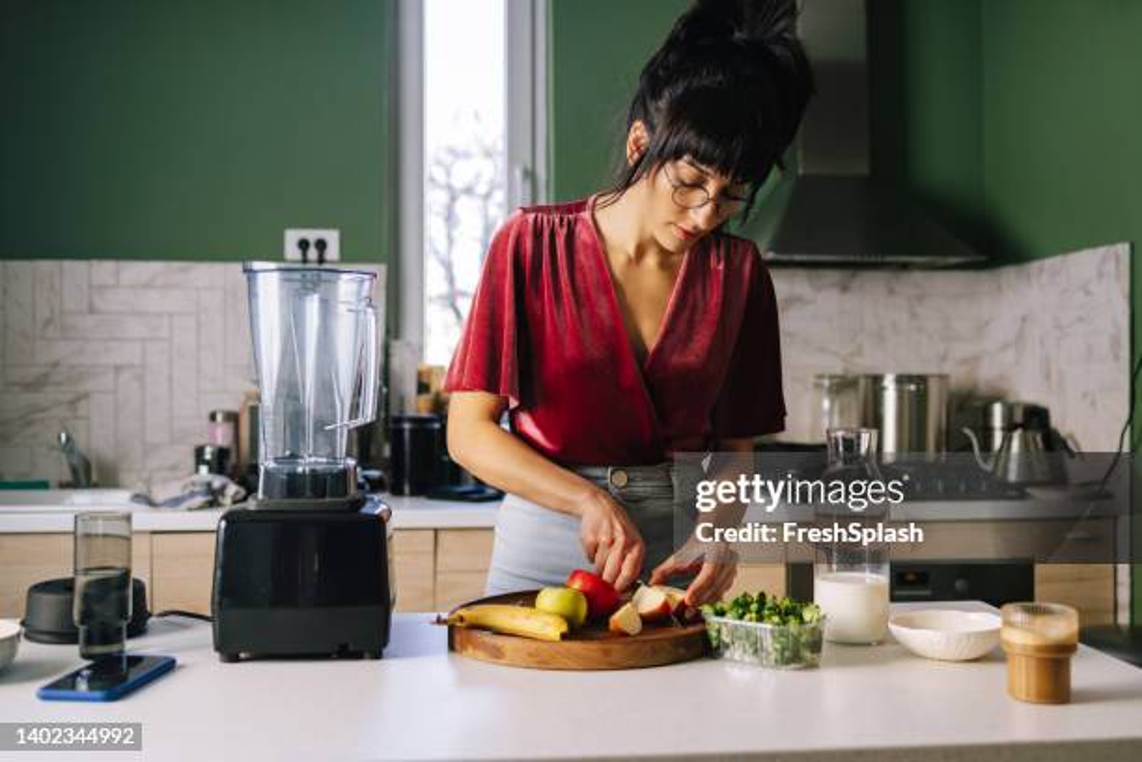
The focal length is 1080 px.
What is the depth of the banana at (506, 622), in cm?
134.7
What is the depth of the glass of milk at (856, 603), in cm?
142.5
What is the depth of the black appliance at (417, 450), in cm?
295.9
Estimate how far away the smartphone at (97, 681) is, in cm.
121.3
